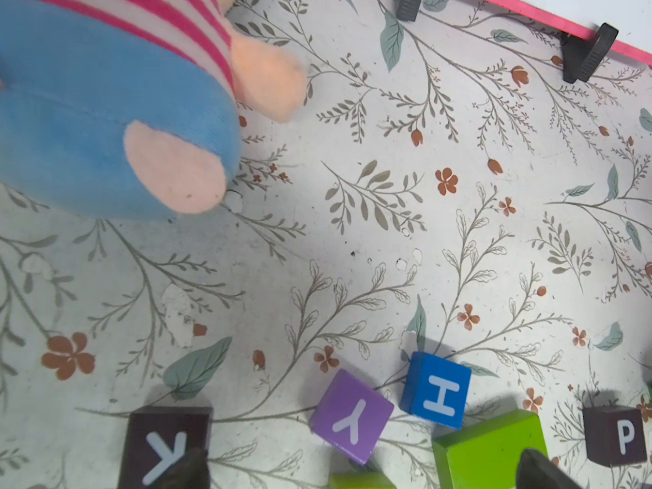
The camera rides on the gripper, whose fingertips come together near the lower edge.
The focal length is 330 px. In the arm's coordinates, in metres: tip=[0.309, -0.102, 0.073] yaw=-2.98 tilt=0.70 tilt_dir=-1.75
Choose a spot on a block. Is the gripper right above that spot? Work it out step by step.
Block: at (349, 420)
Spot straight below the gripper: (338, 424)
Gap right in the picture ≈ 0.005 m
Gap up in the picture ≈ 0.001 m
Picture right, in the arm's axes = (cos(yaw), sin(yaw)) = (cos(-2.98), sin(-2.98)) = (-0.987, -0.161)
Picture up, in the arm's axes = (-sin(yaw), cos(yaw)) = (0.161, -0.987)
Move = gap right * picture right + gap up * picture up = 0.005 * (-0.987, -0.161) + 0.001 * (0.161, -0.987) = (-0.005, -0.002) m
New position = tip + move = (0.309, -0.102) + (-0.005, -0.002) = (0.304, -0.104) m
Distance to move = sqrt((-0.005)^2 + (-0.002)^2) = 0.005 m
Lined up (within 0.02 m)? 0.005 < 0.02, so yes
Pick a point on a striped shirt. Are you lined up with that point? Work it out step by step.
Striped shirt: at (181, 22)
Spot straight below the gripper: (338, 424)
Gap right in the picture ≈ -0.062 m
Gap up in the picture ≈ 0.130 m
Picture right, in the arm's axes = (cos(yaw), sin(yaw)) = (cos(-2.98), sin(-2.98)) = (-0.987, -0.161)
Picture up, in the arm's axes = (-sin(yaw), cos(yaw)) = (0.161, -0.987)
Move = gap right * picture right + gap up * picture up = -0.062 * (-0.987, -0.161) + 0.130 * (0.161, -0.987) = (0.082, -0.118) m
New position = tip + move = (0.309, -0.102) + (0.082, -0.118) = (0.391, -0.220) m
Distance to move = sqrt(0.082^2 + (-0.118)^2) = 0.144 m
Lined up (within 0.02 m)? 0.144 >= 0.02, so no
